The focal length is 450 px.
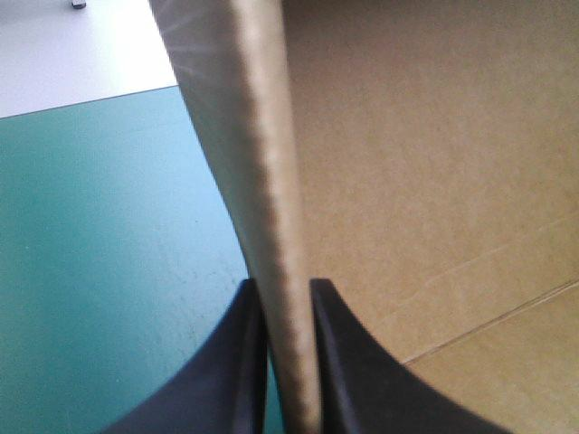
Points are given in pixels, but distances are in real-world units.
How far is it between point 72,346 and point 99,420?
65 millimetres

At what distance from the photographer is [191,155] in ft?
1.619

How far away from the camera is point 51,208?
442 millimetres

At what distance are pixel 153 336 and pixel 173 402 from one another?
0.351 meters

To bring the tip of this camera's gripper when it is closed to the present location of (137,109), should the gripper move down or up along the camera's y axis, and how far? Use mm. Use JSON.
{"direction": "up", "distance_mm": 130}

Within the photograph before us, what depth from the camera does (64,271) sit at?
411 mm

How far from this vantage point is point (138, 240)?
1.428 feet

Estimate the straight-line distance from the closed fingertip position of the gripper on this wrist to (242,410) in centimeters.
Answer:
5.6

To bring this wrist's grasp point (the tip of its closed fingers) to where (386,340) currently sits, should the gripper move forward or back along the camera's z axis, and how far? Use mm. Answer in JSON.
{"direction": "forward", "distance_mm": 74}

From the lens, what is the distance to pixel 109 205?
0.451 m

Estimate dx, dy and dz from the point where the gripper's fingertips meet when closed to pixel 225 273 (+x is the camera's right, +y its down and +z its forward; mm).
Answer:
(-59, 44, 307)

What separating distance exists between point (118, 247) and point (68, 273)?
0.047 m

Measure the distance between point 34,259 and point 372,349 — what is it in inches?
16.31

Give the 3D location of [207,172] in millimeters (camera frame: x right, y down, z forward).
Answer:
(-85, -25, 485)

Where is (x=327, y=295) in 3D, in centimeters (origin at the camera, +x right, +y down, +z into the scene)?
(1.0, 2.3, 10.4)

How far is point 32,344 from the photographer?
1.236ft

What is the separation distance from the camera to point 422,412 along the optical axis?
0.062 meters

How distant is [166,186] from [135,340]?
0.517 ft

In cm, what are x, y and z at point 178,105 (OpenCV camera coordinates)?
(-12.6, -10.6, 52.9)

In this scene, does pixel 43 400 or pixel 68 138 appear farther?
pixel 68 138

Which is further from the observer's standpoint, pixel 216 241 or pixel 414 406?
pixel 216 241

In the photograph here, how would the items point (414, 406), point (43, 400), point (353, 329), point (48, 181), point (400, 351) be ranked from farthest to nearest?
point (48, 181) > point (43, 400) > point (400, 351) > point (353, 329) > point (414, 406)

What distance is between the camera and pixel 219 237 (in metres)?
0.446

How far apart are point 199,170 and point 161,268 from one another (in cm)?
11.6

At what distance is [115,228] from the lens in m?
0.439

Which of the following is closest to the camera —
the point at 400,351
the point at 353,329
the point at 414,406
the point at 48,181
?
the point at 414,406
